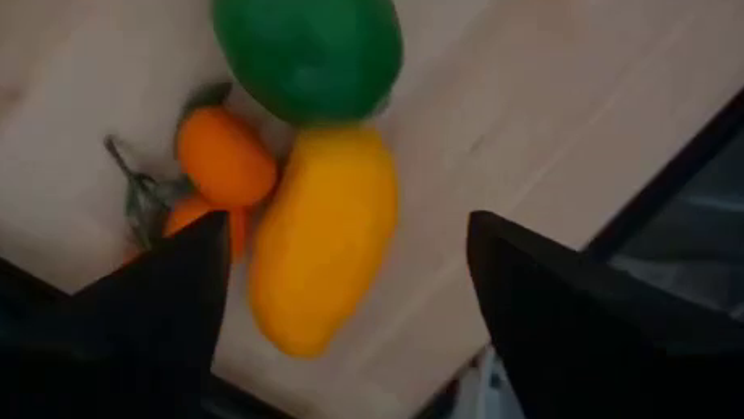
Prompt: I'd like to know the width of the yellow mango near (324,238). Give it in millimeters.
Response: 58

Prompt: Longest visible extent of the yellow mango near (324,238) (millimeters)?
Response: 113

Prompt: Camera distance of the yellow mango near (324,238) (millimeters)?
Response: 227

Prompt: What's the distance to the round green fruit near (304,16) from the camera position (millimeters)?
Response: 188

